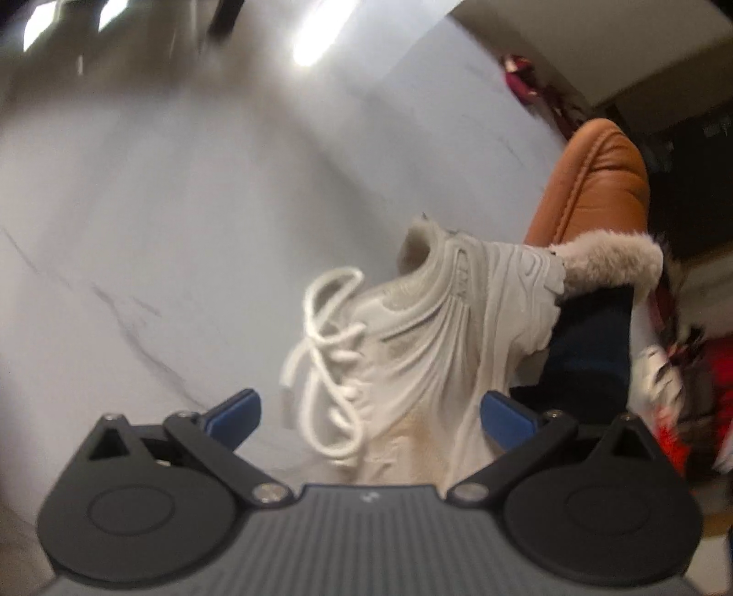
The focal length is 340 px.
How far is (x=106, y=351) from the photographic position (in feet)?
0.431

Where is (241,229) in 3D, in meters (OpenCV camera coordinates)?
(-0.075, -0.050, 0.189)

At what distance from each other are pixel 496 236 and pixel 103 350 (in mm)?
367

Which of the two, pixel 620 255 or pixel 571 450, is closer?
pixel 571 450

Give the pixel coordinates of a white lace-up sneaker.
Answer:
(425,329)

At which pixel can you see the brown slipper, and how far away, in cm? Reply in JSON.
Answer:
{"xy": [595, 183], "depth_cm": 23.3}

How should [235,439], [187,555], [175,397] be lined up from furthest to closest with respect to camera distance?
[175,397], [235,439], [187,555]

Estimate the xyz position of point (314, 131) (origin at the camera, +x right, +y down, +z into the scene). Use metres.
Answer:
(-0.042, -0.144, 0.242)

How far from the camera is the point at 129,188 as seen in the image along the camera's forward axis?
153mm

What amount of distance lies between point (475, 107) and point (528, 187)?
0.151 m

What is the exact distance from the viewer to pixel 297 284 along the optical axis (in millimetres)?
201

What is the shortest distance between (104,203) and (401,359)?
18.5 centimetres

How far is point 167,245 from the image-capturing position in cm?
16.2

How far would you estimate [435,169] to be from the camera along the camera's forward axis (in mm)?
319

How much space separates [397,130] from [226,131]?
0.174m

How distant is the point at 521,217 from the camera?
0.406m

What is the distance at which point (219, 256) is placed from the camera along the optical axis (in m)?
0.177

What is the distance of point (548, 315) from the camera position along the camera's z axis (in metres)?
0.182

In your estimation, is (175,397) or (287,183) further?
(287,183)
